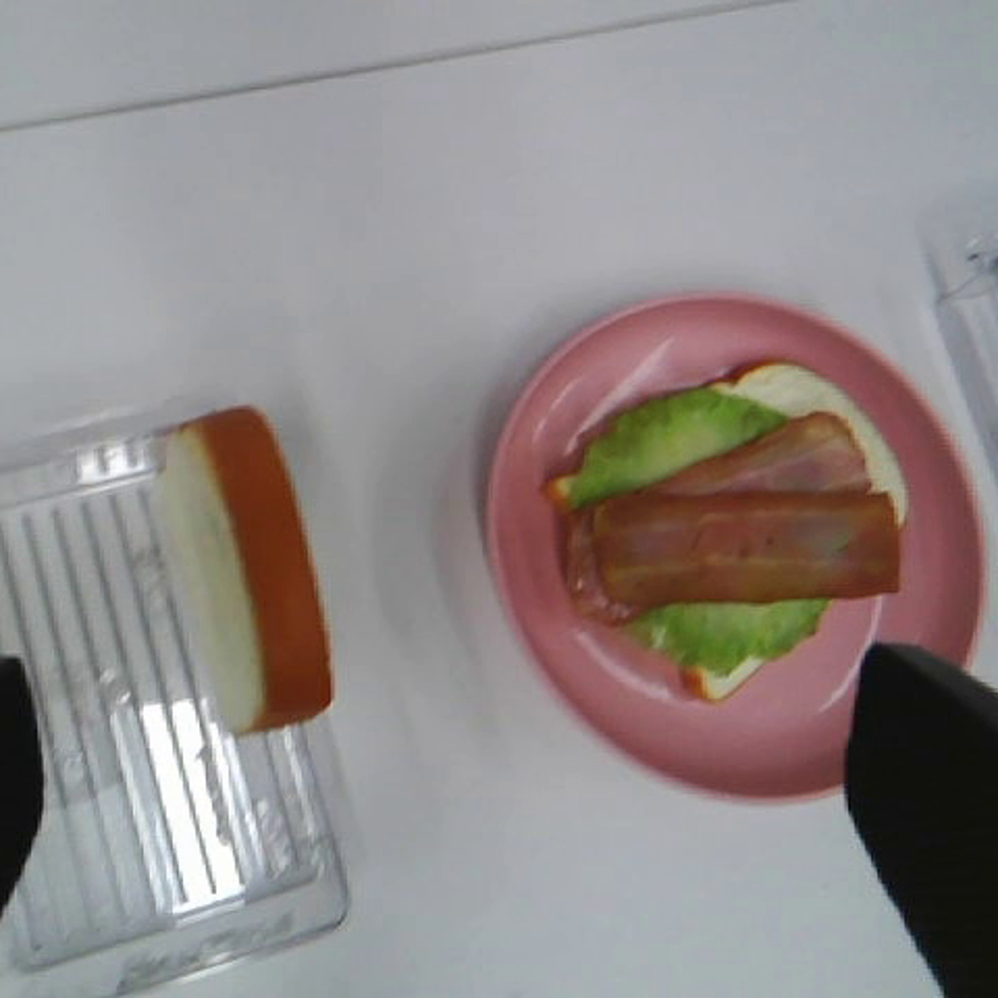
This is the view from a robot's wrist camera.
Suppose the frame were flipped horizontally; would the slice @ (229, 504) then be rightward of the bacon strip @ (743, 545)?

yes

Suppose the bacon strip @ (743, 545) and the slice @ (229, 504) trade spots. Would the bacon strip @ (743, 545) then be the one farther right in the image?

no

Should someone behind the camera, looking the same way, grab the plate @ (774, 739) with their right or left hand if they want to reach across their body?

left

